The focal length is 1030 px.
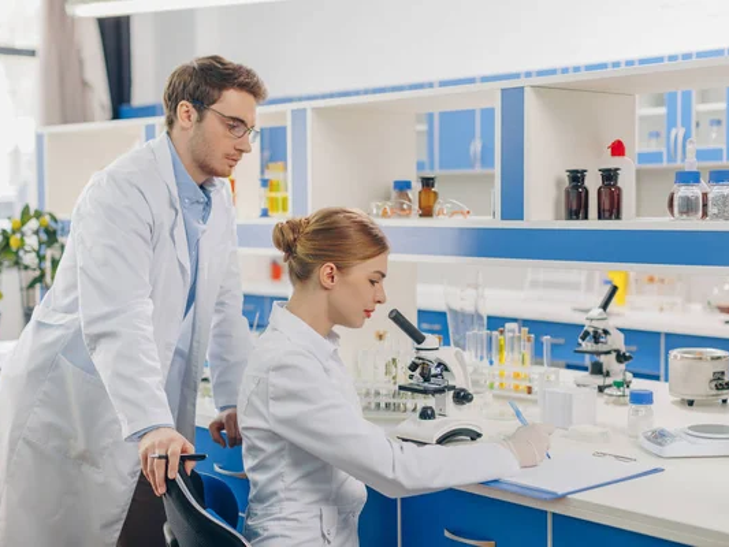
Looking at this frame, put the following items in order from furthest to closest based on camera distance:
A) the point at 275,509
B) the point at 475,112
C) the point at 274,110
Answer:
the point at 475,112
the point at 274,110
the point at 275,509

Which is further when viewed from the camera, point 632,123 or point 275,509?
point 632,123

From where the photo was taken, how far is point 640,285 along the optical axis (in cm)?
526

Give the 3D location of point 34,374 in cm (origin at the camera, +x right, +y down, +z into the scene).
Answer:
(-74, 23, 231)

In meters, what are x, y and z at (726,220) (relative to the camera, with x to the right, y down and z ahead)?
(0.80, -0.12, 2.29)

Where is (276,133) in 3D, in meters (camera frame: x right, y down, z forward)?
(-0.51, -0.82, 6.03)

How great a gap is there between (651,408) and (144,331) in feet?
3.93

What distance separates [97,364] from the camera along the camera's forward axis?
2040 mm

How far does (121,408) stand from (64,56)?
12.9 feet

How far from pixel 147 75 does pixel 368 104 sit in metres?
3.62

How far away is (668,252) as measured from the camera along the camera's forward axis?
235 cm

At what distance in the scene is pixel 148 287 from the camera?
2112 millimetres

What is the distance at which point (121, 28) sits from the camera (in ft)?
20.2

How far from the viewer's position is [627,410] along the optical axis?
2.63 meters

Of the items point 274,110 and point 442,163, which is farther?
point 442,163

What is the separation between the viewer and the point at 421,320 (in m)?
5.51

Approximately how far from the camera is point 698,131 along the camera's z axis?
16.2 ft

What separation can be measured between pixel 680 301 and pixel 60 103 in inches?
130

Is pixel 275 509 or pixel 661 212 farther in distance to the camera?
pixel 661 212

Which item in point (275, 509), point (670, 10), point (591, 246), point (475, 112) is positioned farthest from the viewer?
point (475, 112)

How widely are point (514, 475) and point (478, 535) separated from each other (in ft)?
0.55

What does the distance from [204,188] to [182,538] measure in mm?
905

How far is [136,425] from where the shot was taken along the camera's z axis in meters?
1.92
